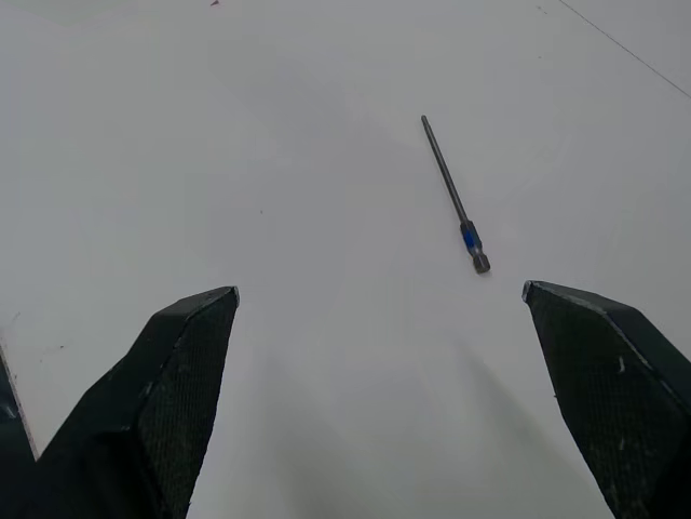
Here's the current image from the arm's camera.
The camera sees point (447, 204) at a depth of twenty centimetres.
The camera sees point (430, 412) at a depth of fourteen centimetres.
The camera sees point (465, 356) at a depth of fifteen centimetres.
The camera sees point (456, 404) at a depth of fourteen centimetres.
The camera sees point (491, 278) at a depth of eighteen centimetres.
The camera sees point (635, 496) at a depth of six centimetres.
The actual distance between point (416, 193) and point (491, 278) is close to six centimetres.
